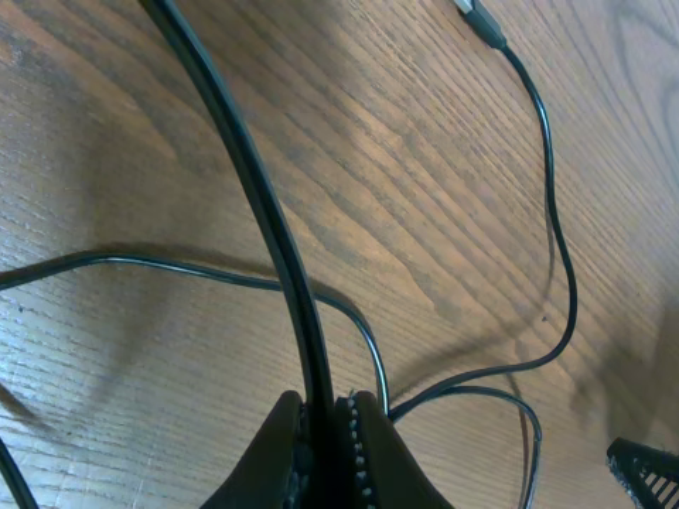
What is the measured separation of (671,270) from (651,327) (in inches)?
2.11

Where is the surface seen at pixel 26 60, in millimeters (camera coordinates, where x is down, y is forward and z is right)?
(-65, 150, -105)

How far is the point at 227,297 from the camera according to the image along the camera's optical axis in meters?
0.197

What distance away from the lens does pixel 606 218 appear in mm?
344

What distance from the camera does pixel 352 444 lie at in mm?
80

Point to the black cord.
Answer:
(256, 212)

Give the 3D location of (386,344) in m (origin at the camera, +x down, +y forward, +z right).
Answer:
(0.048, 0.247, 0.025)

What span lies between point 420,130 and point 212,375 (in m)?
0.159

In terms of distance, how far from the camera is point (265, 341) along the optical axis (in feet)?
0.687

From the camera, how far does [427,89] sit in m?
0.242

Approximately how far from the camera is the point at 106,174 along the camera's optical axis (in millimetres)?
167

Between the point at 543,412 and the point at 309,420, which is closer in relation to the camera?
the point at 309,420

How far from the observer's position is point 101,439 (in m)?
0.177

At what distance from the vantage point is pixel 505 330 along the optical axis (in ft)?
0.974

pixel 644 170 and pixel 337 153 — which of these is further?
pixel 644 170

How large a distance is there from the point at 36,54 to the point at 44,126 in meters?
0.024

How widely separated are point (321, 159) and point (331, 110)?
2.3 centimetres
